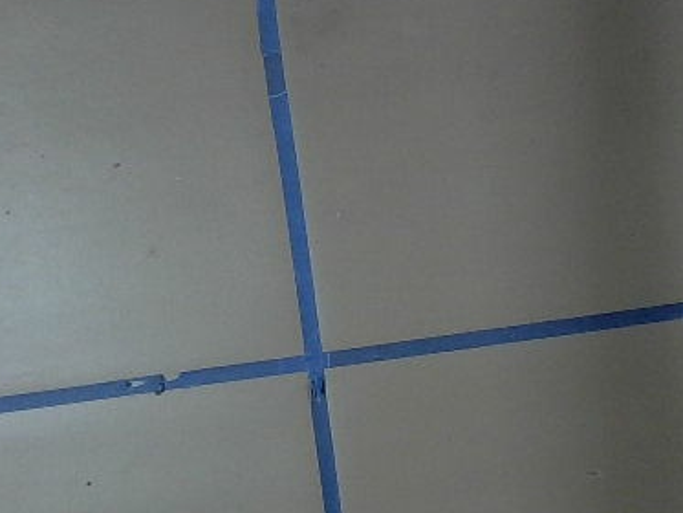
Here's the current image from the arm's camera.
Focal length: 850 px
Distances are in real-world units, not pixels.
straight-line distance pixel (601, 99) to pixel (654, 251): 4 inches
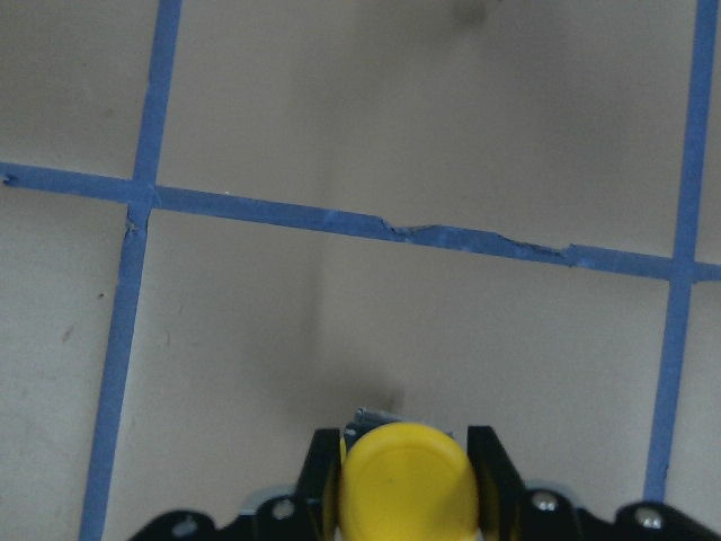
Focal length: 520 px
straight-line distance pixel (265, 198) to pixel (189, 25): 3 inches
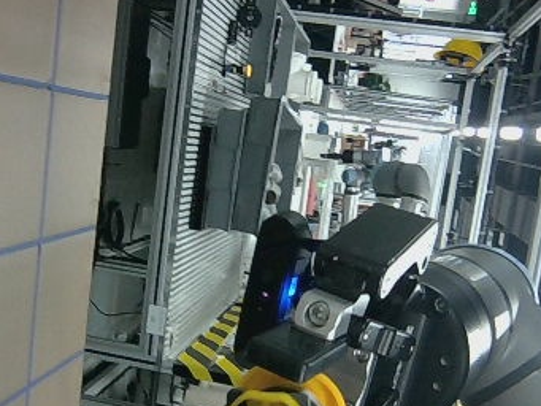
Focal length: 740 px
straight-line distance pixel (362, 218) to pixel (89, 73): 40 inches
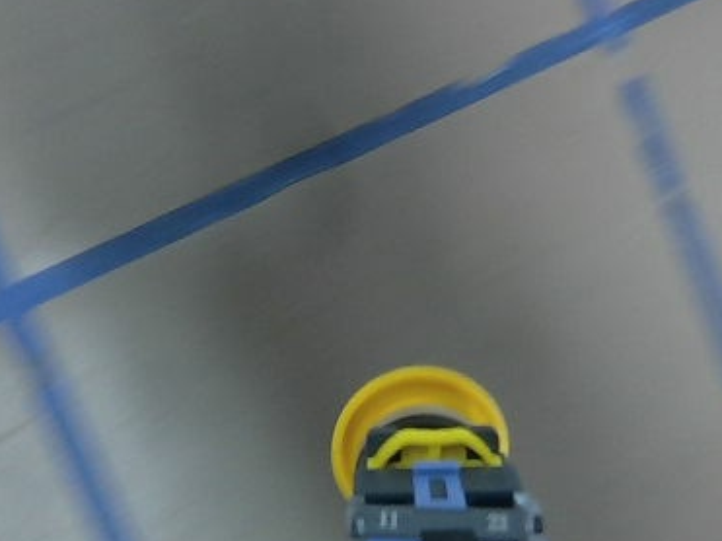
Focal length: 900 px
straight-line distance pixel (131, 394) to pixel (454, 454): 7 inches
